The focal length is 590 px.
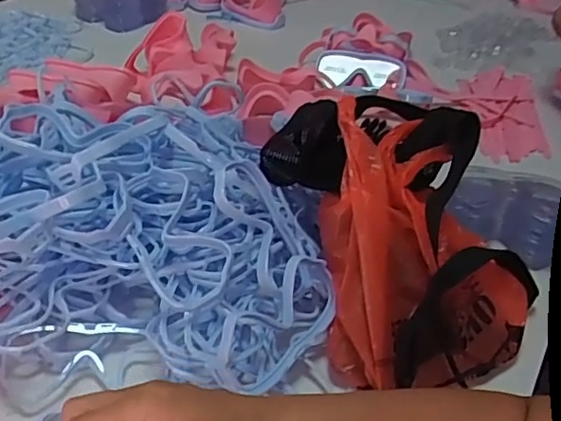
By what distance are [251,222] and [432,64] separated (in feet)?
2.52

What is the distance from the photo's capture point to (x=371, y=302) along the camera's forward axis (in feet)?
1.75

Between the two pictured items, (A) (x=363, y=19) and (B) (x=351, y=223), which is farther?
(A) (x=363, y=19)

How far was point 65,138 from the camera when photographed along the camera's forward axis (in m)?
0.60

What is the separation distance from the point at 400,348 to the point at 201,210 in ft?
0.79

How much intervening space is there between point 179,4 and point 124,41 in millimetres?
186

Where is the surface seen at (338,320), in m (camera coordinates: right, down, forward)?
(0.056, 0.106, 0.570)

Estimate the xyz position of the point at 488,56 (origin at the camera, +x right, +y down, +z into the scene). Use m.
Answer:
(0.423, -0.313, 1.201)

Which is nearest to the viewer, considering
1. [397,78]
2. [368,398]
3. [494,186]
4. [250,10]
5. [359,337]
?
[368,398]

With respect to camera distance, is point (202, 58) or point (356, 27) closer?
point (202, 58)

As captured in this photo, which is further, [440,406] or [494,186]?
[494,186]

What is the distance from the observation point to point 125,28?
1.21m

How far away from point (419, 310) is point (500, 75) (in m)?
0.70

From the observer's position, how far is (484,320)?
572mm

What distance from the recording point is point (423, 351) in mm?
549

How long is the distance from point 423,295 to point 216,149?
0.900ft

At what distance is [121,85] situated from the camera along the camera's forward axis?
0.93 m

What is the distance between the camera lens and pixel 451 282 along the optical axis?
550 mm

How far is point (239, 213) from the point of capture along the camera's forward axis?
564 mm

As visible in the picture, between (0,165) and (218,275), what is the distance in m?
0.25

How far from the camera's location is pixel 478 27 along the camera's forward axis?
1.29 metres

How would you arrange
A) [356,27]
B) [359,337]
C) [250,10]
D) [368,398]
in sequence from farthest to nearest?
[250,10] → [356,27] → [359,337] → [368,398]

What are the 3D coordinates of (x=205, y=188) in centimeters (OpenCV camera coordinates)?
(-7.9, -2.3, 61.7)
